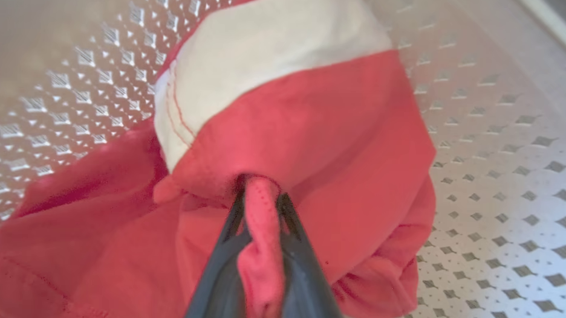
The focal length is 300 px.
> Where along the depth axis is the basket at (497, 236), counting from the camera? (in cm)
About 15.9 centimeters.
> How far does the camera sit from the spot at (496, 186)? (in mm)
154 millimeters or so.
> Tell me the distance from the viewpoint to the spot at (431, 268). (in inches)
Around 7.4 inches.
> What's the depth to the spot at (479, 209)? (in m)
Maybe 0.166 meters.
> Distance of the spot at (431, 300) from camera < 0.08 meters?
No
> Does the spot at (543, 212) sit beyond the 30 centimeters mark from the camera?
No
